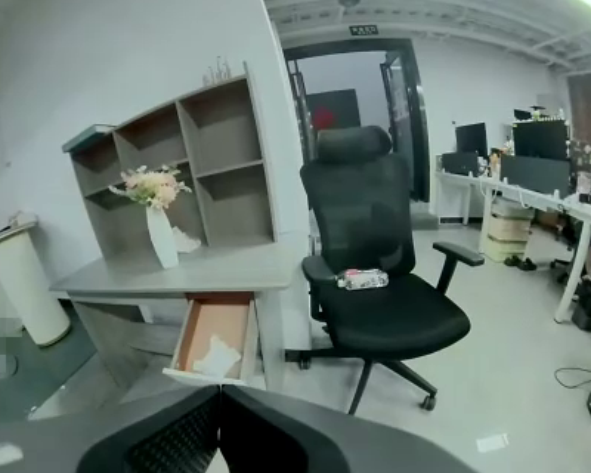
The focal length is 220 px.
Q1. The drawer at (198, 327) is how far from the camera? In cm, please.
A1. 55.3

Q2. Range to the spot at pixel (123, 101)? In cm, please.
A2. 75.2

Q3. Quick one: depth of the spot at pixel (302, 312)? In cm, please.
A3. 102.1

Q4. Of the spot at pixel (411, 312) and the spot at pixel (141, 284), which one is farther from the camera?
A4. spot at pixel (411, 312)

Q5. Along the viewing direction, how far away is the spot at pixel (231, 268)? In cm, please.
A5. 59.7

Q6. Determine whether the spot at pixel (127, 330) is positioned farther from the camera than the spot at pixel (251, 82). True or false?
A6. true

